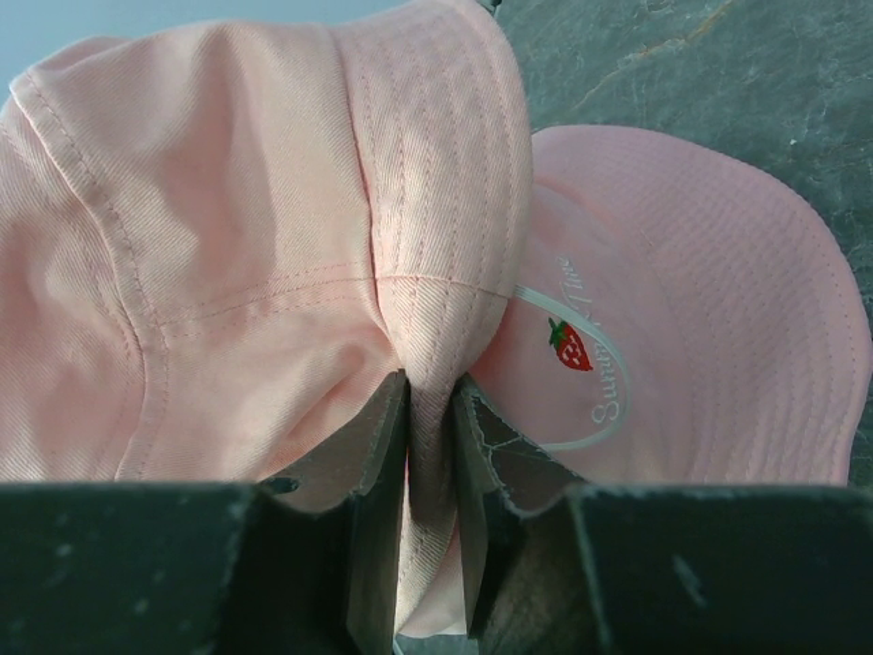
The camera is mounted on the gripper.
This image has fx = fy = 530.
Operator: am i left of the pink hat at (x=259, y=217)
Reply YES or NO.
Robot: NO
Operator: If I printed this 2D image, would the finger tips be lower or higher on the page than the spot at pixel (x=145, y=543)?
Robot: higher
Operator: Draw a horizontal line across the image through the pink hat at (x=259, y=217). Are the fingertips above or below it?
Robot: below
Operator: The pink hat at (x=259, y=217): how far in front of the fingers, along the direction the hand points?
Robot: approximately 4.0 cm
